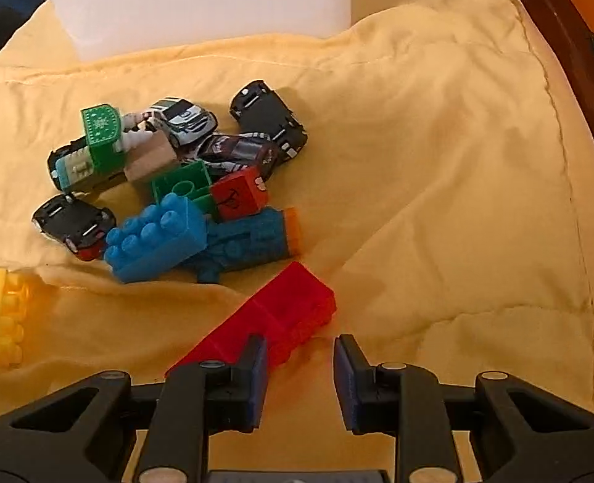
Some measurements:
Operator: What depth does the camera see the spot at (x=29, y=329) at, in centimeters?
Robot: 21.2 cm
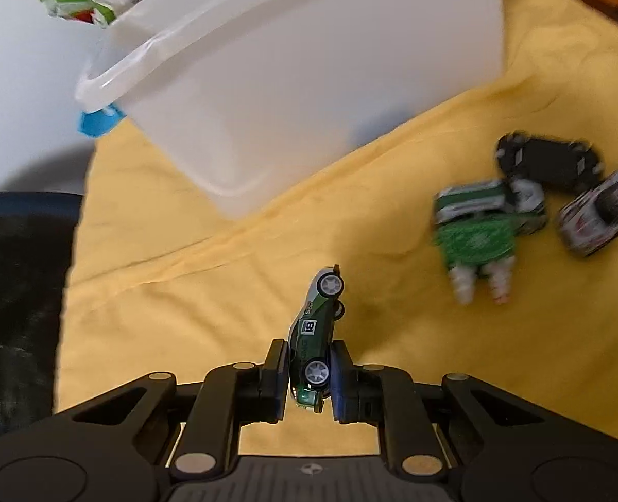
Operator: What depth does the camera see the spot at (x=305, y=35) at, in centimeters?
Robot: 16.8 cm
